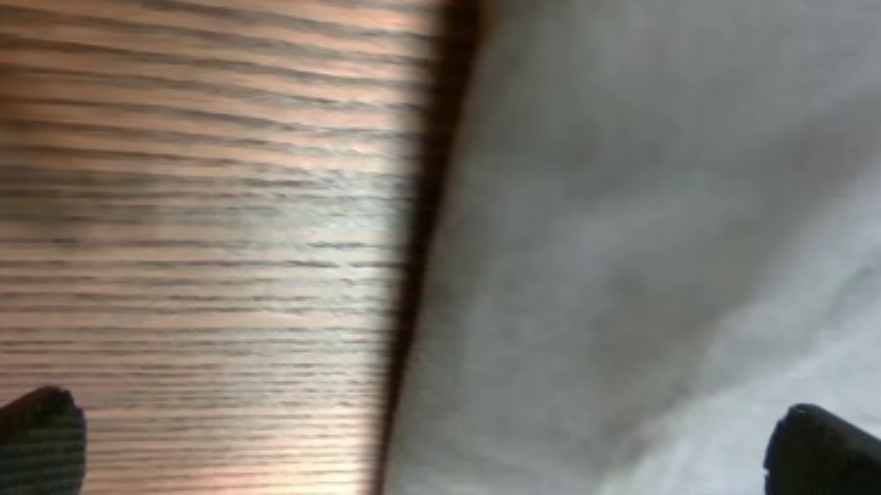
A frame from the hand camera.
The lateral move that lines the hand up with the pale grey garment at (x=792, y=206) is 6 centimetres right.
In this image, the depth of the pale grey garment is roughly 13 centimetres.
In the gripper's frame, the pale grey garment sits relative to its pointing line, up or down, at 1 centimetre up.
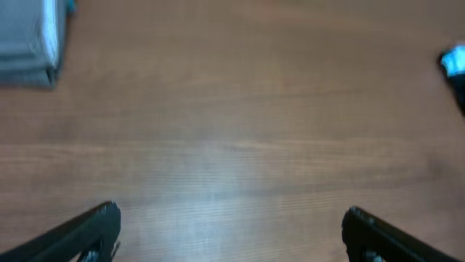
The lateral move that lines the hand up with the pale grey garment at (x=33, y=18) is 24 centimetres left.
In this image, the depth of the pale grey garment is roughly 28 centimetres.
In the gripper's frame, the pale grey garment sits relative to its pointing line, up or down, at 7 centimetres up.
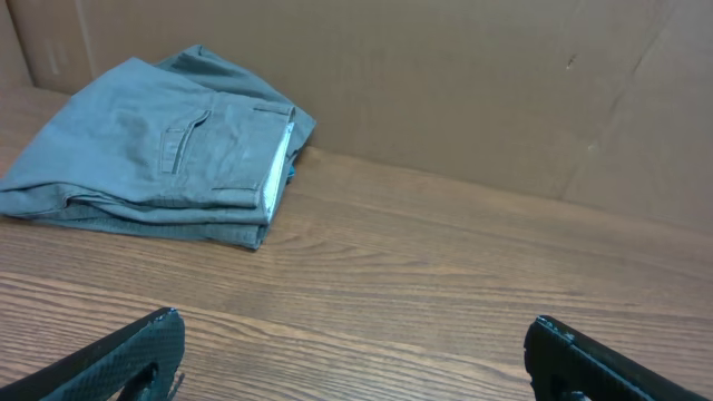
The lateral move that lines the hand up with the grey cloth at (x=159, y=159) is 21 centimetres left.
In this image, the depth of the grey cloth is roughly 38 centimetres.
